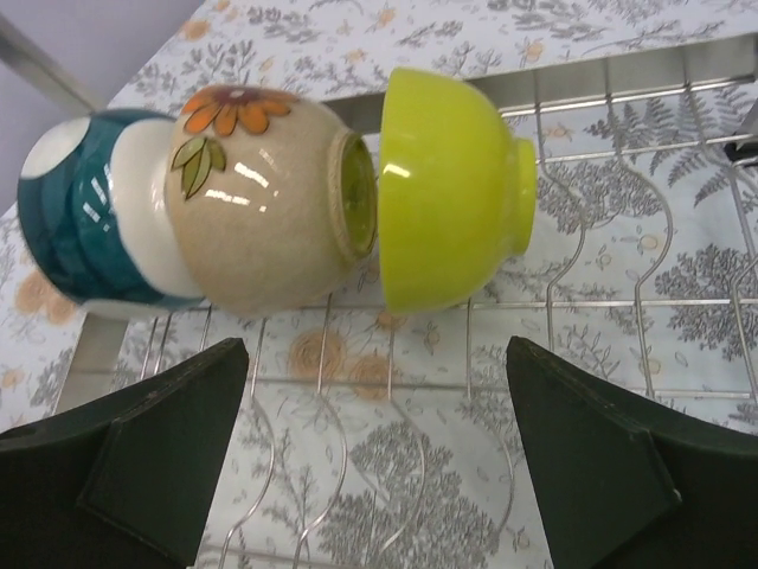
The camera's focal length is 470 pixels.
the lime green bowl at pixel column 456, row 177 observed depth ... 168 millimetres
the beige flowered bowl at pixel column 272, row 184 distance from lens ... 183 millimetres
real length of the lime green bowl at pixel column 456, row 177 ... 91 millimetres
